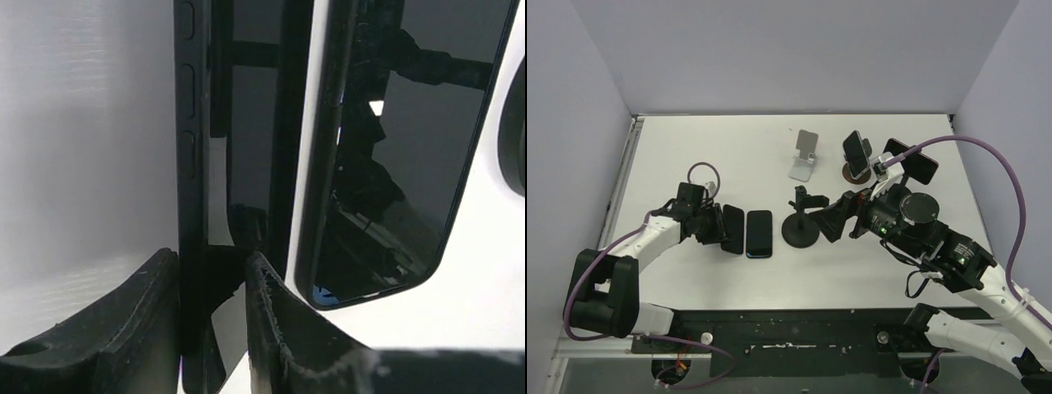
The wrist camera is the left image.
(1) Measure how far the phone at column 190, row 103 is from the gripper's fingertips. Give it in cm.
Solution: 6.2 cm
